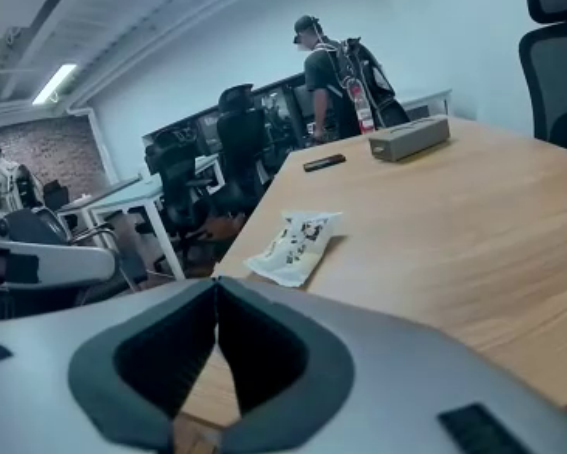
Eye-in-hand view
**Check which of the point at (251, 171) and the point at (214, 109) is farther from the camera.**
The point at (214, 109), by depth.

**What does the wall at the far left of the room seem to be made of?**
Reddish-brown brick

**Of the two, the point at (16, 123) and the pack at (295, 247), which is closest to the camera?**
The pack at (295, 247) is closer to the camera.

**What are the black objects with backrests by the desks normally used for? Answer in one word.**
Sitting

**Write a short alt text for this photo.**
A tilted view from a gripper shows an office with a table in front and someone in a cap standing in the background.

